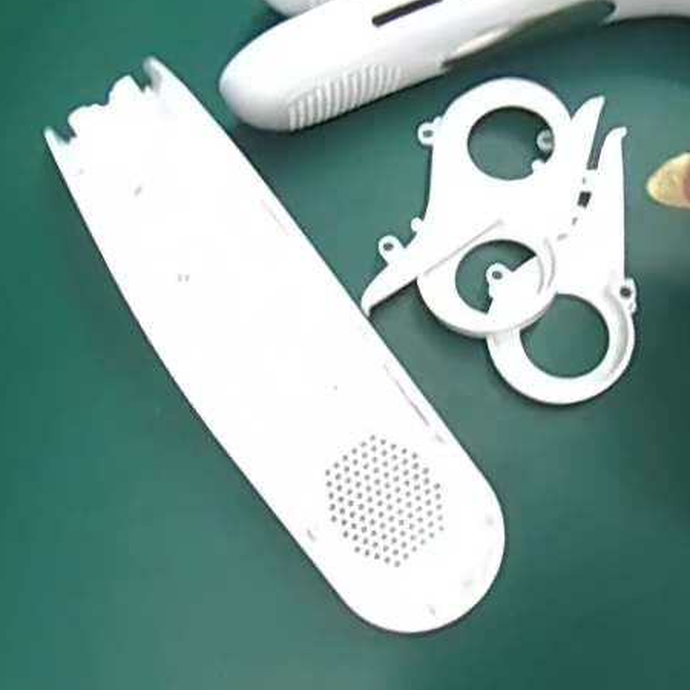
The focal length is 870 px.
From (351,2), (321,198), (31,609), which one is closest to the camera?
(351,2)

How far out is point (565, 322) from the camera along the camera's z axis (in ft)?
0.922

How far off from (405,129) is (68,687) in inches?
14.01

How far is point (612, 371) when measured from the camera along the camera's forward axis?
0.273m

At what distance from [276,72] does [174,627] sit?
1.145ft

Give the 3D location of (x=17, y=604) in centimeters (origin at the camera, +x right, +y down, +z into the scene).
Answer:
(-17.5, 13.9, 46.7)

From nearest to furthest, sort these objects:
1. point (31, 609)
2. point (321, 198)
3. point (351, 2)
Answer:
point (351, 2) < point (321, 198) < point (31, 609)

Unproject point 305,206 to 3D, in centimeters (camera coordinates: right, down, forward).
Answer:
(-1.3, -4.5, 28.1)

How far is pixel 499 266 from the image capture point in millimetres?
279

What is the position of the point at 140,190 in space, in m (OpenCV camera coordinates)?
(-0.061, -0.046, 0.258)

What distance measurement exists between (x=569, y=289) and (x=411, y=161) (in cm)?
6.8

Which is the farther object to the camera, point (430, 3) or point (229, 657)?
point (229, 657)

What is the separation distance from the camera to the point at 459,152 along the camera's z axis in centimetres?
28.5

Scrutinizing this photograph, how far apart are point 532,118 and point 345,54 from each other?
0.228 feet

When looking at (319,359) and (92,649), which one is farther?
(92,649)

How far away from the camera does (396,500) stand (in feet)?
0.866

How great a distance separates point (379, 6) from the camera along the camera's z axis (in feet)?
0.830

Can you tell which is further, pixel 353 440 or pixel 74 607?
pixel 74 607

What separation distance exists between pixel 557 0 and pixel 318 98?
0.079 metres

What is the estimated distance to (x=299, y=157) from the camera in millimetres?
285

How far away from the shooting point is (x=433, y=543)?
0.265 meters

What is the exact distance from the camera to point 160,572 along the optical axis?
500 millimetres

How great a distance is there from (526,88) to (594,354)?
9.1 centimetres
